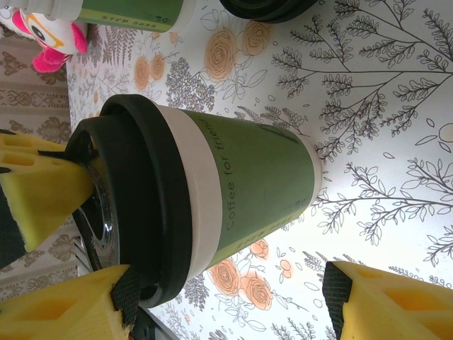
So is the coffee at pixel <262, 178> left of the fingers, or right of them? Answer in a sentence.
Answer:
The coffee at pixel <262, 178> is positioned to the gripper's right.
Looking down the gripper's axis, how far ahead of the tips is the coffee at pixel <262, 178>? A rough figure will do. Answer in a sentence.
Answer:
Along the tool axis, the coffee at pixel <262, 178> sits beyond the tool tip by 4 centimetres.
